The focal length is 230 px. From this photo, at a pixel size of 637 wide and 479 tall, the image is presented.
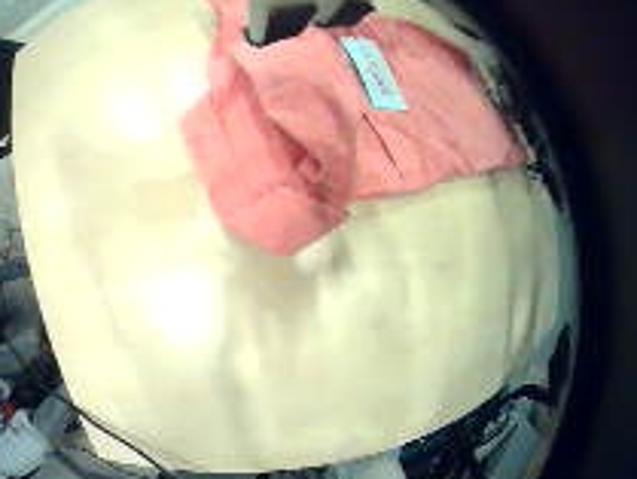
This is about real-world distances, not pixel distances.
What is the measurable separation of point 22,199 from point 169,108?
227 millimetres

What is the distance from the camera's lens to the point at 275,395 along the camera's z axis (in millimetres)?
212

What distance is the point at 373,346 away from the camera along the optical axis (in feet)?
0.80

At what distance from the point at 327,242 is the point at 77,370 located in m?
0.33

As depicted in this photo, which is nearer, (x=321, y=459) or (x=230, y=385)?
(x=230, y=385)

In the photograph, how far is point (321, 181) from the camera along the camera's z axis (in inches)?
5.77

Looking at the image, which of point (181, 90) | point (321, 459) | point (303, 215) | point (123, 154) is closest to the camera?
point (303, 215)

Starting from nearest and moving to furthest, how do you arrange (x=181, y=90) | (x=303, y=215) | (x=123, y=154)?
(x=303, y=215) → (x=123, y=154) → (x=181, y=90)

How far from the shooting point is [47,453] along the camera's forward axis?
0.14 metres

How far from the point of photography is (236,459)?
198 millimetres

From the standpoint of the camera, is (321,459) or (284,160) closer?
(284,160)

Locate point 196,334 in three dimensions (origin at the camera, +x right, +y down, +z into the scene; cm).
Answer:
(-11.0, 9.2, 18.8)

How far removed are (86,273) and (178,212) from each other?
0.13m

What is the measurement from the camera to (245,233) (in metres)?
0.14

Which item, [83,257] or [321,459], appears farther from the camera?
[321,459]

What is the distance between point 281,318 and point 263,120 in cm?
16.5

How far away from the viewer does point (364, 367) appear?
0.24 m

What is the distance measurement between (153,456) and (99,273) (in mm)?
269

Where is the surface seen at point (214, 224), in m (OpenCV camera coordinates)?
(-0.090, -0.017, 0.198)

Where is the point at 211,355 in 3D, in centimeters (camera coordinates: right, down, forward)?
(-9.5, 11.5, 19.2)

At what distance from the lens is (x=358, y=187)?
0.700ft

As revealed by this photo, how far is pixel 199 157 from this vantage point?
0.543 ft

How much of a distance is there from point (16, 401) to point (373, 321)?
1.29m
